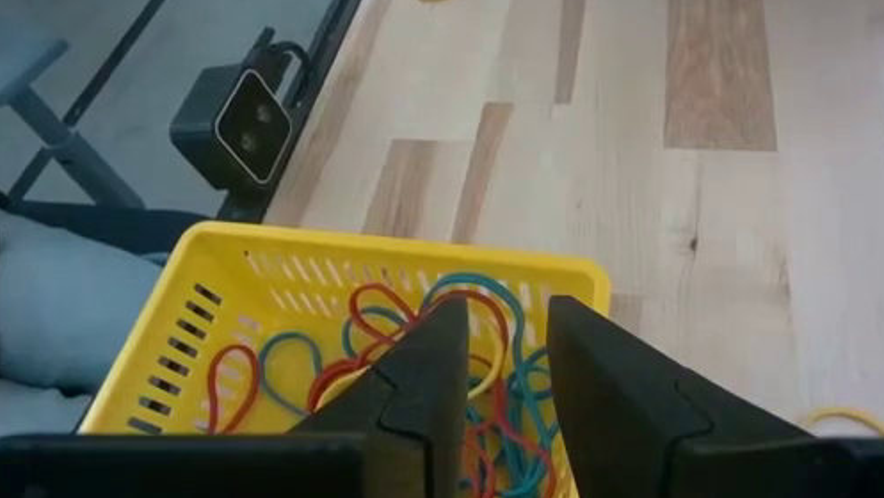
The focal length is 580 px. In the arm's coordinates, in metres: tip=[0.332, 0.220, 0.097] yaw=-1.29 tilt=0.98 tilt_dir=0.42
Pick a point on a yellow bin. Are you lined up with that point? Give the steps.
Yellow bin: pixel (221, 331)
Spot straight below the gripper: (545, 440)
Offset right in the image ≈ -0.119 m
Offset up in the image ≈ 0.043 m
Image right, in the arm's axes = (cos(yaw), sin(yaw)) = (cos(-1.29), sin(-1.29)) = (0.277, -0.961)
Image up, in the arm's axes = (-sin(yaw), cos(yaw)) = (0.961, 0.277)
Move = offset right × image right + offset up × image up = -0.119 × (0.277, -0.961) + 0.043 × (0.961, 0.277) = (0.008, 0.126) m
Target = tip + move = (0.332, 0.220) + (0.008, 0.126) = (0.340, 0.346) m
Distance to move = √(0.008² + 0.126²) = 0.126 m
Lined up (within 0.02 m)? 0.126 ≥ 0.02, so no
